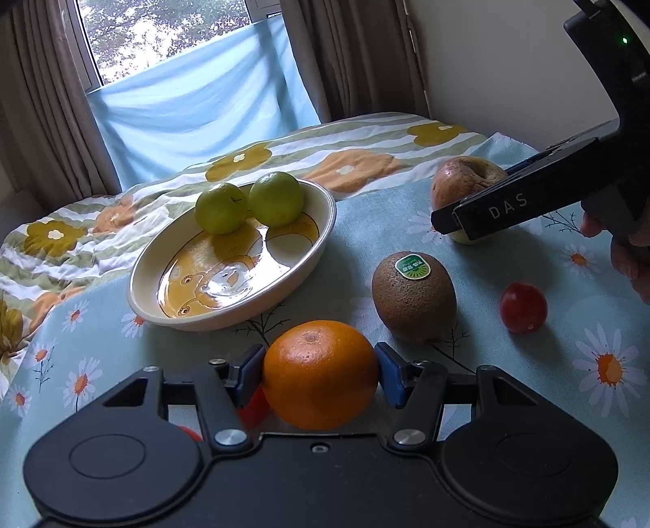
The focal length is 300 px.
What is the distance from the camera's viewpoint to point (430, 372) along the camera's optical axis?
0.314 feet

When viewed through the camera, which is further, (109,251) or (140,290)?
(109,251)

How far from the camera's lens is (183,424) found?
16.2 centimetres

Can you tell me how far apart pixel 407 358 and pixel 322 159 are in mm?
816

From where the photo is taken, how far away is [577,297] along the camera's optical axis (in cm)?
15.6

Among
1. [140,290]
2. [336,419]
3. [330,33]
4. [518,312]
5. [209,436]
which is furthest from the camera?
[330,33]

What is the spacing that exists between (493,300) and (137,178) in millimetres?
1747

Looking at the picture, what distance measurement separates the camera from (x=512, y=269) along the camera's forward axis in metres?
0.19

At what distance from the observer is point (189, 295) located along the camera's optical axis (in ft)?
0.80

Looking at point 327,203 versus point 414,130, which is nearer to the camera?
point 327,203

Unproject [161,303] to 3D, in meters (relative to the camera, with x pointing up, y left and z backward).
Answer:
(-0.019, 0.139, -0.239)

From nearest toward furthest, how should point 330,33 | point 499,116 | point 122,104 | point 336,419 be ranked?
point 336,419 < point 499,116 < point 330,33 < point 122,104

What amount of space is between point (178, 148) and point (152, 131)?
17.7cm

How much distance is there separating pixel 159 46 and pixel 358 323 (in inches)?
65.79

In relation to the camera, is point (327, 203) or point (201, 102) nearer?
point (327, 203)

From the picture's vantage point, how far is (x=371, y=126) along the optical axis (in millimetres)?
1008

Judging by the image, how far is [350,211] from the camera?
292 millimetres

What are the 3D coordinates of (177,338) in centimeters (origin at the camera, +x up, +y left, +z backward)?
(-4.5, 11.4, -21.9)

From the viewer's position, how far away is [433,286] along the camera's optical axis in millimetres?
158

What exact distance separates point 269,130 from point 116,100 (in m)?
0.86

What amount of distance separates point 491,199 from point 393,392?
0.10m

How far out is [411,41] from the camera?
98.5 centimetres

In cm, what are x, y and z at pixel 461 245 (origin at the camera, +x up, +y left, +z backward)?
(2.9, -11.3, -22.2)
